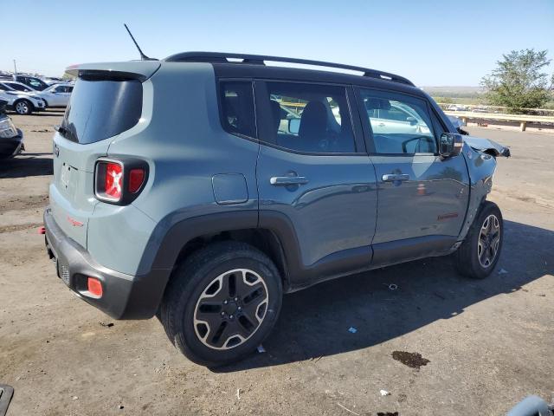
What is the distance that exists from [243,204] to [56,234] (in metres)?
1.26

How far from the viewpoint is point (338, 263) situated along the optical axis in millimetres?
3293

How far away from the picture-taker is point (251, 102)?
2871 mm

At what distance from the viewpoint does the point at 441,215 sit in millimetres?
3961

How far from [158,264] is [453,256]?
331cm

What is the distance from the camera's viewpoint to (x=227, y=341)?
9.37 feet

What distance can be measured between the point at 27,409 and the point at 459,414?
2.40 metres

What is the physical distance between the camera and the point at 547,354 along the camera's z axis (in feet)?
10.7

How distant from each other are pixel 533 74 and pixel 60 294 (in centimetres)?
4372

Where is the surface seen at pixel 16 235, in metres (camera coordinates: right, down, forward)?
(-2.98, 0.31, 5.12)

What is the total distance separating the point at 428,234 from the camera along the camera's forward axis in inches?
155

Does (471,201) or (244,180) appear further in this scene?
(471,201)

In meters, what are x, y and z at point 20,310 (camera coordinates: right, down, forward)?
(-1.97, 0.79, 3.44)

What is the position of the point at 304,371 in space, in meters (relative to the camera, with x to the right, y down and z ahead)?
(0.18, 1.05, 2.89)

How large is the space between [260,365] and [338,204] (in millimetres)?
1204

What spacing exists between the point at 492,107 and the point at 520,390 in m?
39.5

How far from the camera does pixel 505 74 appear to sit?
39.6m

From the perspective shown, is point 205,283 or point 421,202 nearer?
point 205,283

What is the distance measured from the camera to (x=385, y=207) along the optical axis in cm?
345

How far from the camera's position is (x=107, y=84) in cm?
275

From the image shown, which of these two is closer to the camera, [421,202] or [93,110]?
[93,110]

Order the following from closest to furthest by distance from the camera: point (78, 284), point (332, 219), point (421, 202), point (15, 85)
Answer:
point (78, 284) < point (332, 219) < point (421, 202) < point (15, 85)

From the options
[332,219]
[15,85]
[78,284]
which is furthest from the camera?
[15,85]
